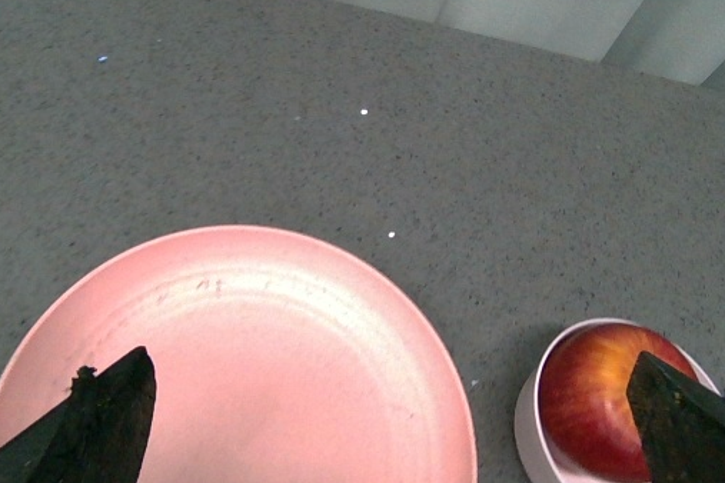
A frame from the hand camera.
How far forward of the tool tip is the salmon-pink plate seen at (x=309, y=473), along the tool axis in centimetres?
11.1
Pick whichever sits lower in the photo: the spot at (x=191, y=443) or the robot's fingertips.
the spot at (x=191, y=443)
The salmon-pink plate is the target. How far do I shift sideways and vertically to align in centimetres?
left: 2.3 and down: 15.9
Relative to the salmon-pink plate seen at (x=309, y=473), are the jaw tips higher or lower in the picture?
higher
